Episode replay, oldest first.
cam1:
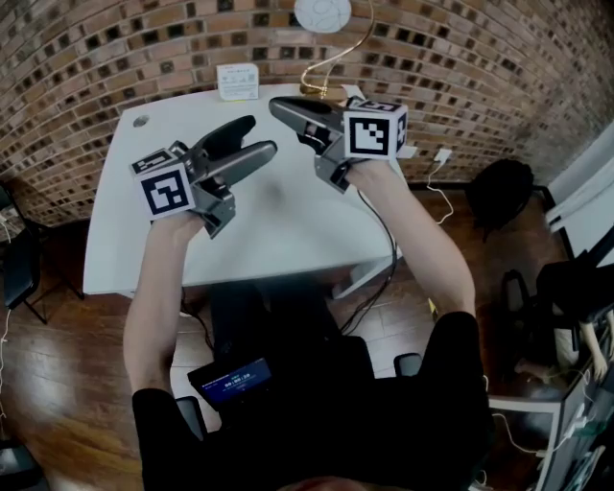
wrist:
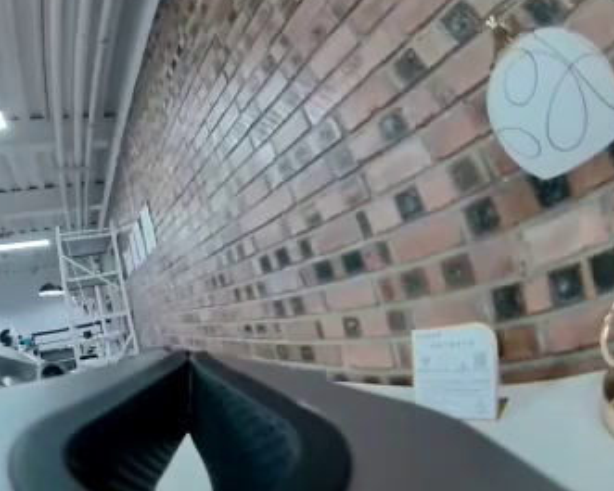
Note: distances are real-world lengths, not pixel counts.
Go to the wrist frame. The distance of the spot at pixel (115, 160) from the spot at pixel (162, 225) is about 55.0 inches.
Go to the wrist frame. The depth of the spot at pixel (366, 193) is 20.6 inches.
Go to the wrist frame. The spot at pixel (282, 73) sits 22.7 inches from the camera.
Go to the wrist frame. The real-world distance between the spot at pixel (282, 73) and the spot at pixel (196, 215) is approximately 25.8 inches.
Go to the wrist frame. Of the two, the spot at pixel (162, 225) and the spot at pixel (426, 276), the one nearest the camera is the spot at pixel (426, 276).
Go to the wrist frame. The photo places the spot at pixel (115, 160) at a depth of 81.5 inches.
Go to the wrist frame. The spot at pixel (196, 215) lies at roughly 40.3 inches from the camera.
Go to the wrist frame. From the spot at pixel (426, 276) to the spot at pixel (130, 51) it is 94.8 inches.
